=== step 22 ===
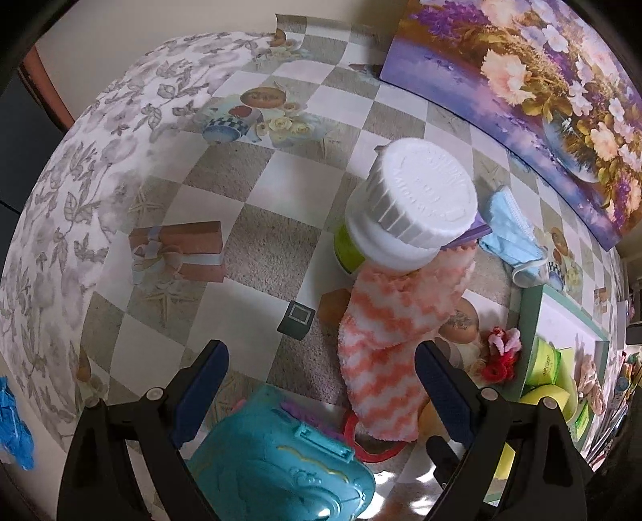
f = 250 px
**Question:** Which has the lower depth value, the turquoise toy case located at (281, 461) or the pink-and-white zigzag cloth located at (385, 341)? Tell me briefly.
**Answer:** The turquoise toy case, by the look of it.

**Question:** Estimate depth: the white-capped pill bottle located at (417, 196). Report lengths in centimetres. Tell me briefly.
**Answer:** 9 cm from the camera.

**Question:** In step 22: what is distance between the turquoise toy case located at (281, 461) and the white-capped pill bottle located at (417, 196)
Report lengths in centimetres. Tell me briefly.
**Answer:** My estimate is 12 cm.

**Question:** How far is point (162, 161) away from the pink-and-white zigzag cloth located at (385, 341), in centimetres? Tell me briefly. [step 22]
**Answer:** About 25 cm, straight-line.

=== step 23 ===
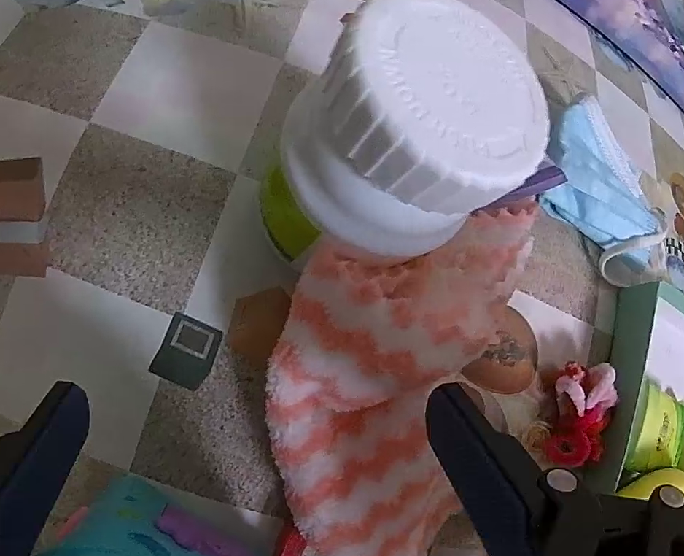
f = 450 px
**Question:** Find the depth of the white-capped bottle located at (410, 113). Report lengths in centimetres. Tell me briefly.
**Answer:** About 8 cm from the camera.

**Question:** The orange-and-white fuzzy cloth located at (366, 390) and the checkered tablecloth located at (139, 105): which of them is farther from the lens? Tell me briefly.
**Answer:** The checkered tablecloth lies farther out.

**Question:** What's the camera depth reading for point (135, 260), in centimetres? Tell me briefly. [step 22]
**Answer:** I'd estimate 17 cm.

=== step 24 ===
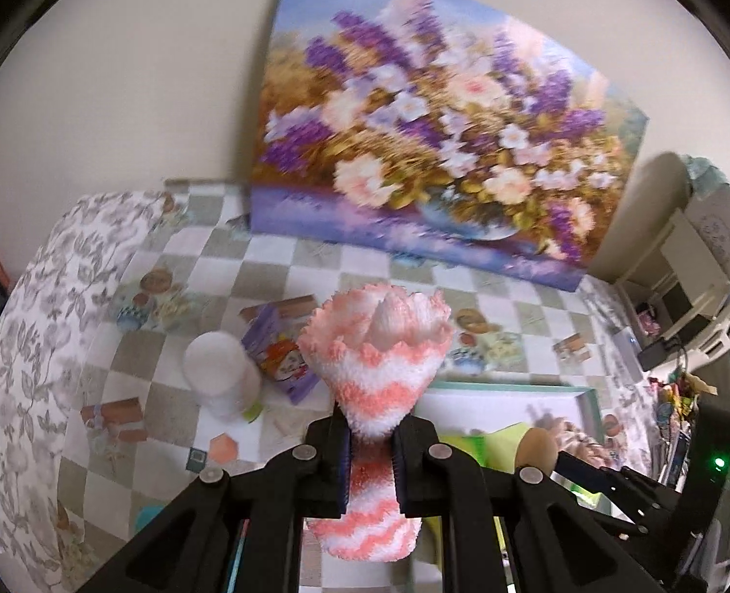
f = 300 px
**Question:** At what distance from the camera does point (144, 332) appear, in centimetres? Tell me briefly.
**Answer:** It's about 28 cm away.

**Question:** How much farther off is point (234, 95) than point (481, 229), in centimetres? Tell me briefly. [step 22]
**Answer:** Something like 5 cm.

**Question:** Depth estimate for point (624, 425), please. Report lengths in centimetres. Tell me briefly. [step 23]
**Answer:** Around 18 cm.

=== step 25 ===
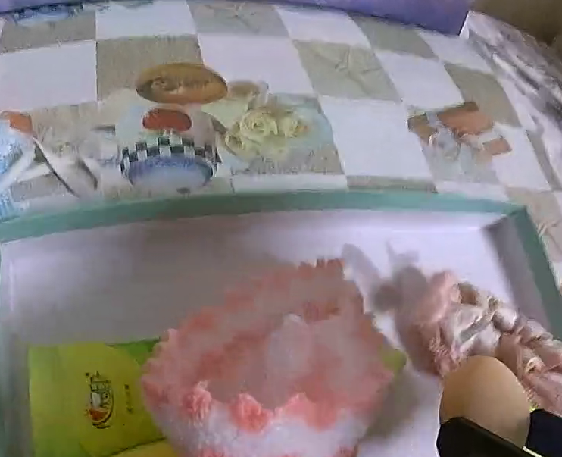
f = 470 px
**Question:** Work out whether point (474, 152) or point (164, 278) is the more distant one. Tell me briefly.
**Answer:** I think point (474, 152).

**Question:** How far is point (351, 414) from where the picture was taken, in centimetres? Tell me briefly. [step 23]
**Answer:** About 13 cm from the camera.

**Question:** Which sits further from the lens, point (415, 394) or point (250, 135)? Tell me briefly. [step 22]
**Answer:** Point (250, 135) lies farther out.

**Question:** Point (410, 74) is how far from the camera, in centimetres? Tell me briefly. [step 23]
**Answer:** 8 cm, roughly.

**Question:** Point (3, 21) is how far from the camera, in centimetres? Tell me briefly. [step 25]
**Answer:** Depth: 27 cm.

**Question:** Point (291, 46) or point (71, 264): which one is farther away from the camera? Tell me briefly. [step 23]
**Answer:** The more distant is point (291, 46).

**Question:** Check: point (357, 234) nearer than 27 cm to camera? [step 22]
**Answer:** yes

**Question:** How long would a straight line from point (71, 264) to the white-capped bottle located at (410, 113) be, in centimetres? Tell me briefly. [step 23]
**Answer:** About 13 cm.

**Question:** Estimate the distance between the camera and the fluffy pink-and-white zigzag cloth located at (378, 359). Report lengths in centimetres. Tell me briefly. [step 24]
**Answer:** It's roughly 9 cm from the lens.

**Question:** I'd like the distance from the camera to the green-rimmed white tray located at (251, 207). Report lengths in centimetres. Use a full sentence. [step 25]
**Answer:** The green-rimmed white tray located at (251, 207) sits about 21 cm away.

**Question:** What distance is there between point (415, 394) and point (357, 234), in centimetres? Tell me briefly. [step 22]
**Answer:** Estimated: 11 cm.

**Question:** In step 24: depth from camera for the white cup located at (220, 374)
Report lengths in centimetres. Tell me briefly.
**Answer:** About 18 cm.

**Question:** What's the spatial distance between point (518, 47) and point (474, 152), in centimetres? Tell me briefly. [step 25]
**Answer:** It comes to 25 cm.

